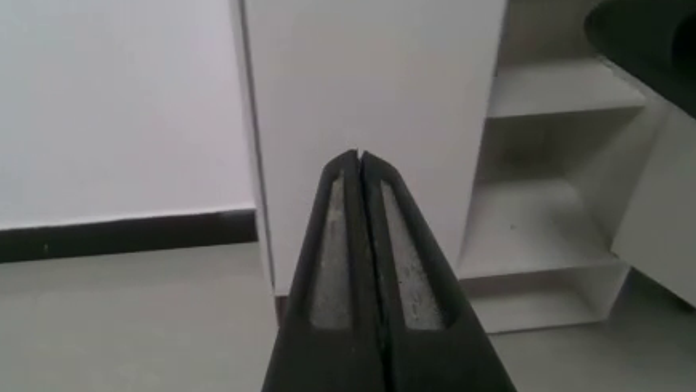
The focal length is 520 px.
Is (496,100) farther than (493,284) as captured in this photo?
No

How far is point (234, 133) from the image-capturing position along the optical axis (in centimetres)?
74.1

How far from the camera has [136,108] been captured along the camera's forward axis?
2.298 ft

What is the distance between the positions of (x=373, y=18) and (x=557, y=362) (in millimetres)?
542

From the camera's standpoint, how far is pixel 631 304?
801 mm

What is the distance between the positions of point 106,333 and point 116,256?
135mm

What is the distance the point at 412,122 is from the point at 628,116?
1.022 feet

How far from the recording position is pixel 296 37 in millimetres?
442

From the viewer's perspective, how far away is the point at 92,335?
0.712 meters

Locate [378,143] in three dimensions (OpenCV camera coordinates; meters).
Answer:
(0.030, -0.052, 0.519)

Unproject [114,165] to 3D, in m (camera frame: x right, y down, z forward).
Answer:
(-0.338, -0.044, 0.739)

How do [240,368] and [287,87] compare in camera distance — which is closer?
[287,87]

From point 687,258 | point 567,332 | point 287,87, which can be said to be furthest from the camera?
point 567,332

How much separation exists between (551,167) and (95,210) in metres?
0.699

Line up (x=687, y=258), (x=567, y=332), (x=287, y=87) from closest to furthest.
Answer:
(x=287, y=87) → (x=687, y=258) → (x=567, y=332)

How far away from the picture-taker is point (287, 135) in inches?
19.49

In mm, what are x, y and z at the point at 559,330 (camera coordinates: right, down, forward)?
(303, 193, 771)

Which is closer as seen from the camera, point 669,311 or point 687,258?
point 687,258

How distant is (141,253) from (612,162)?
2.266ft

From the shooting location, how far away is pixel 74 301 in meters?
0.747

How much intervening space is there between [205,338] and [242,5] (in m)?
0.474

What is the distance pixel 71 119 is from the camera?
2.275 feet

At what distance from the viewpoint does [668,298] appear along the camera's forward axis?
2.668 feet
